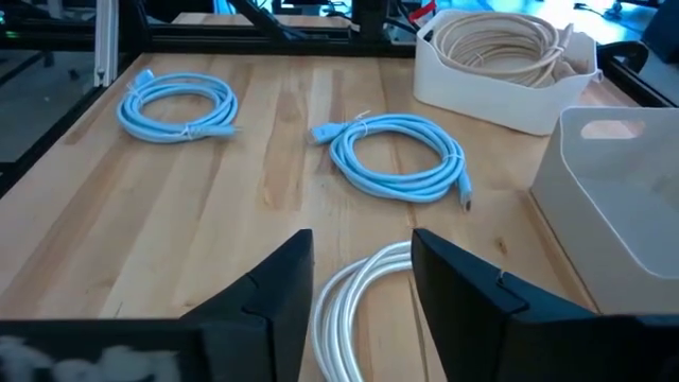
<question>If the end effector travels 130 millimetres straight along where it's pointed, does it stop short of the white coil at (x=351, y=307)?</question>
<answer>no</answer>
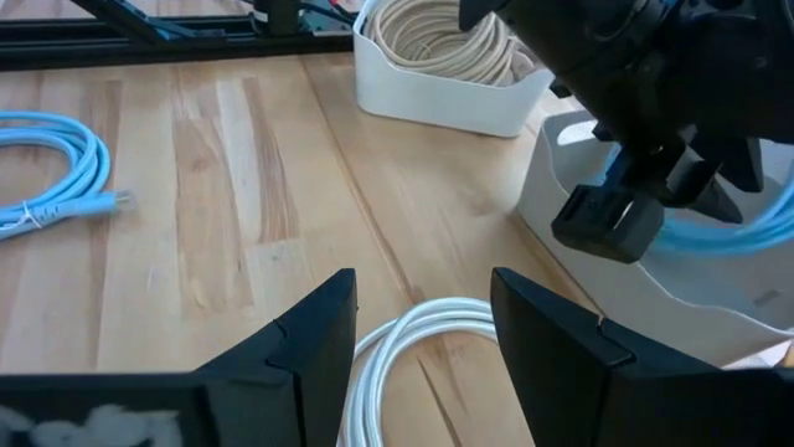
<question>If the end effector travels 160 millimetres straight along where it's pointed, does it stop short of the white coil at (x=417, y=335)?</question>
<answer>no</answer>
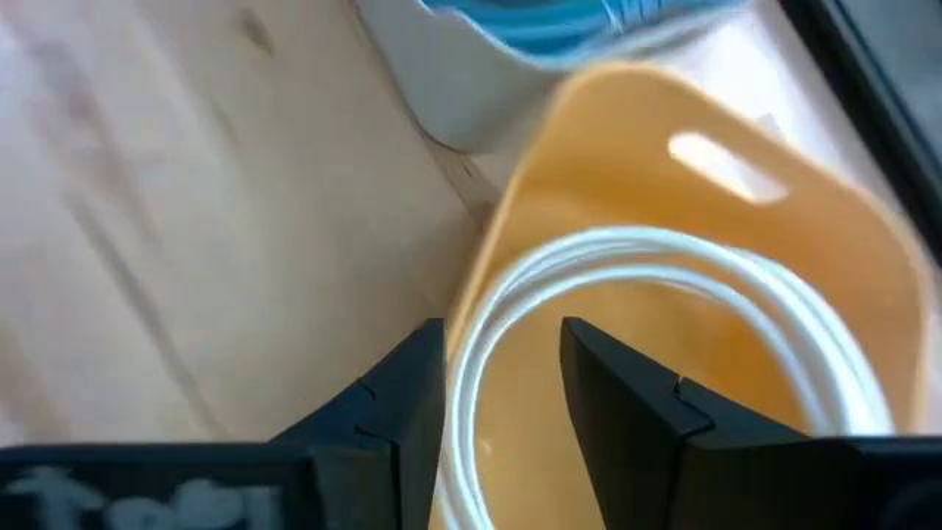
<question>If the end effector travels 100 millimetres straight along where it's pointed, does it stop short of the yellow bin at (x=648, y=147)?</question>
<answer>no</answer>
